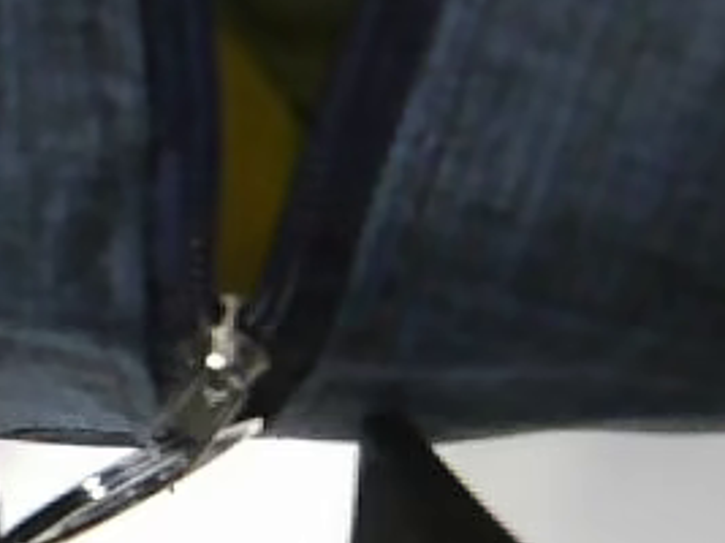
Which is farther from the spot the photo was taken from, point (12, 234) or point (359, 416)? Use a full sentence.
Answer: Looking at point (12, 234) and point (359, 416), the one further back is point (359, 416).
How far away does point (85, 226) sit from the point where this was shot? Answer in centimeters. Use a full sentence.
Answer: The estimated depth of point (85, 226) from the camera is 9.9 centimetres.
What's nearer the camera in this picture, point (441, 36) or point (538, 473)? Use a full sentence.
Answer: Comparing point (441, 36) and point (538, 473), the smaller distance from the camera belongs to point (441, 36).
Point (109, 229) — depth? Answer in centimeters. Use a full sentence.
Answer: The distance between the lens and point (109, 229) is 10.0 centimetres.
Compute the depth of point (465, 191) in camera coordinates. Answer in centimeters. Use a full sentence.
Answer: Point (465, 191) lies at roughly 9.8 centimetres from the camera.
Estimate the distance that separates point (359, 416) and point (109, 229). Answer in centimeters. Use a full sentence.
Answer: A straight line from point (359, 416) to point (109, 229) would be 3.3 centimetres long.
